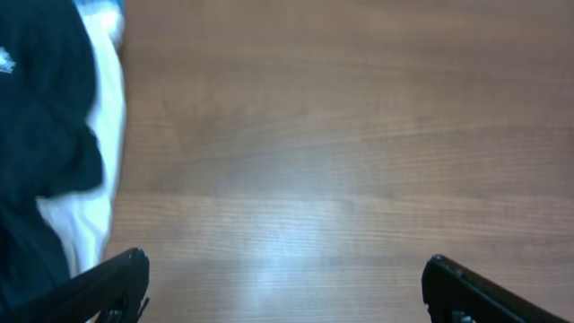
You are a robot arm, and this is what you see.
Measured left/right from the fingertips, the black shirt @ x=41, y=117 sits 10 inches to the left.
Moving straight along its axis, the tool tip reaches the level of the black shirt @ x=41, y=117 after 8 inches.
